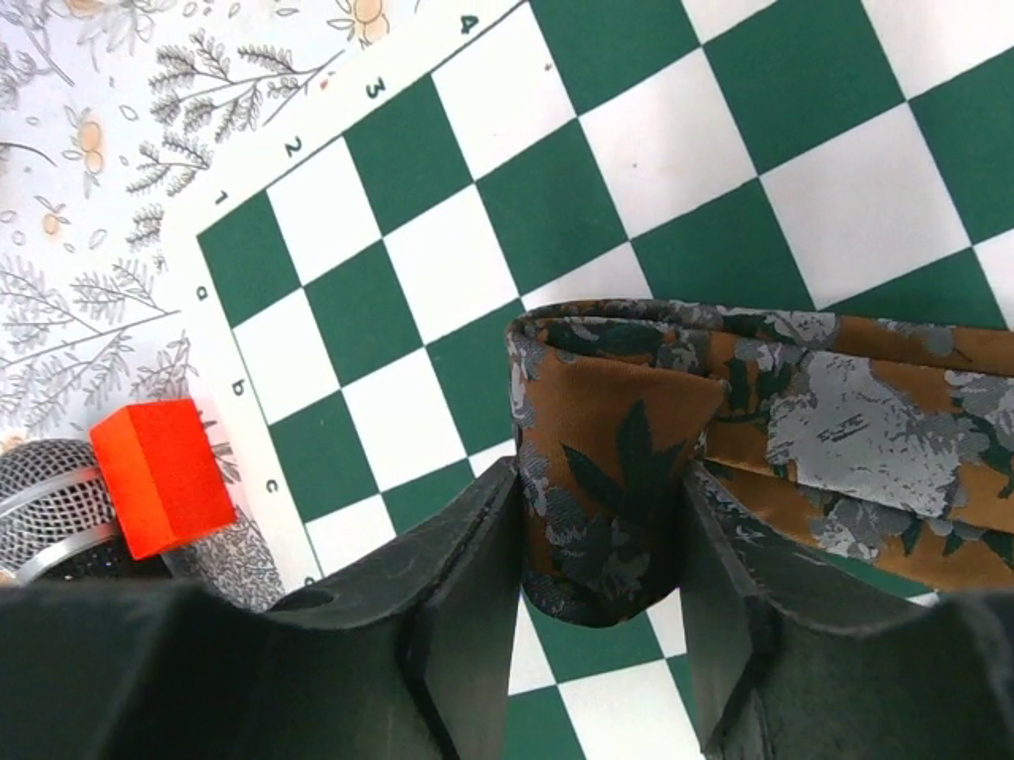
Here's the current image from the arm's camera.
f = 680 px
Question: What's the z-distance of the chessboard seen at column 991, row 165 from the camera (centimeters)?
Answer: 15.3

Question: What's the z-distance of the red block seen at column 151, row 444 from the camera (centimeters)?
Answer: 23.4

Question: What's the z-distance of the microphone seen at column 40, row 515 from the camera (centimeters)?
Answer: 22.6

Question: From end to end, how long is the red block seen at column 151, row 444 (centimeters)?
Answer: 5.1

